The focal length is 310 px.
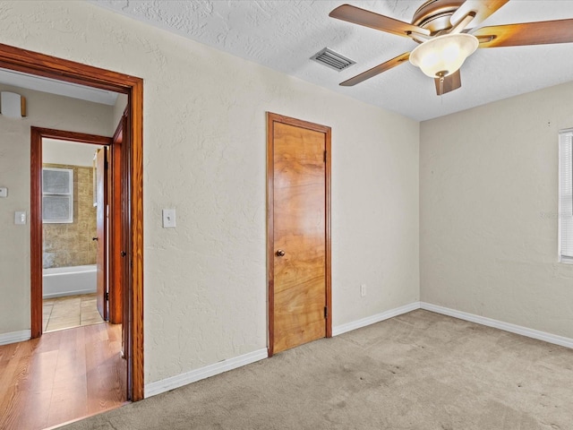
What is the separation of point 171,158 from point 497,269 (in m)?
3.53

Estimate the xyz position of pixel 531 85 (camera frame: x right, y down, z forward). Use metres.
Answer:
(2.39, -1.26, 3.01)

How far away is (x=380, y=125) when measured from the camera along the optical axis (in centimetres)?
369

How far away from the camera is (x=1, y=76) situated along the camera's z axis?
2.88m

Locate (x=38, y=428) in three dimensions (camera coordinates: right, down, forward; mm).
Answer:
(-1459, 1254, 1815)

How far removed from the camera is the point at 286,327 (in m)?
2.83

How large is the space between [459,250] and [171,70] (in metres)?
3.61

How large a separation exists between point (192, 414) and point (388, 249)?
2.72m

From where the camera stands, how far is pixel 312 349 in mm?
2840

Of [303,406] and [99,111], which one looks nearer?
[303,406]

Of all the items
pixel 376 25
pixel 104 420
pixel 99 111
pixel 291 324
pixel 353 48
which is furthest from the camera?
pixel 99 111

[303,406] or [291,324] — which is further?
[291,324]

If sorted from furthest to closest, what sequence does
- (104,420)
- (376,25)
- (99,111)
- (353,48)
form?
(99,111)
(353,48)
(104,420)
(376,25)

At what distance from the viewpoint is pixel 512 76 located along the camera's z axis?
2.81m

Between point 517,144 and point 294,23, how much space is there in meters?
2.74

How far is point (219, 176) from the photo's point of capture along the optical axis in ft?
7.95

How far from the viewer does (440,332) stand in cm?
326

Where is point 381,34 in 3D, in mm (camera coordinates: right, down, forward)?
(662, -1252, 2145)

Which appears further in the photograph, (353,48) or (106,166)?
(106,166)

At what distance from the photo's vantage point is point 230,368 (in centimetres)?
245

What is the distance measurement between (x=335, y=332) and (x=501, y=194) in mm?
2347

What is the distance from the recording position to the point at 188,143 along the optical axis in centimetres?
227

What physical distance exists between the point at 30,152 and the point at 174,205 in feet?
6.79
